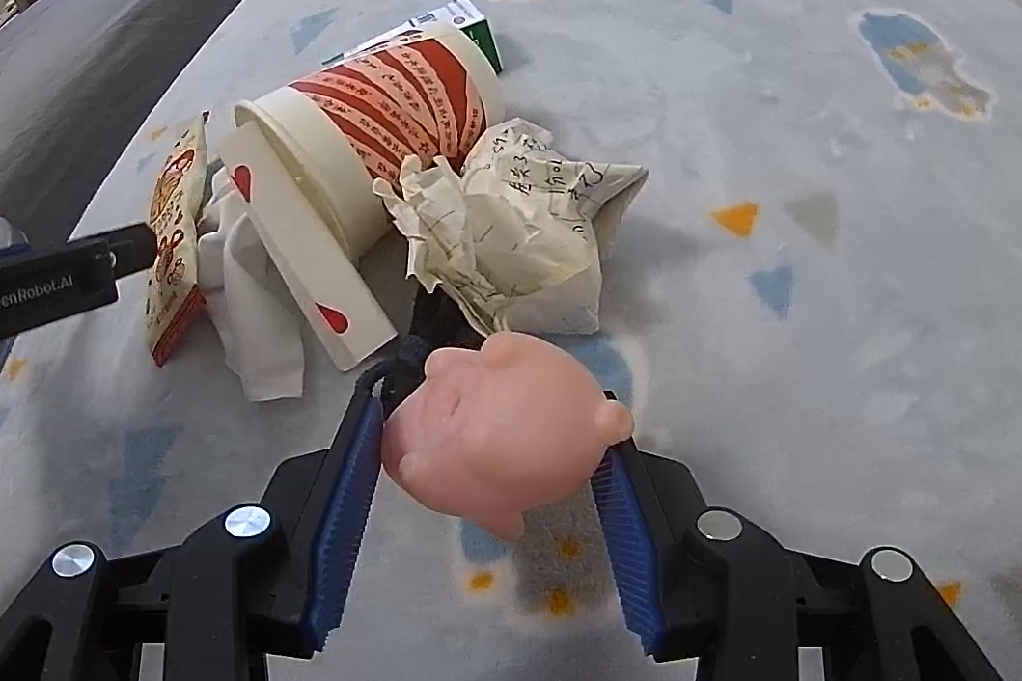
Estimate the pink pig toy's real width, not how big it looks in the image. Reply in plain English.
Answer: About 3.8 cm across.
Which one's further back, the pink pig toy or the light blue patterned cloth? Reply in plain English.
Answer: The light blue patterned cloth is farther.
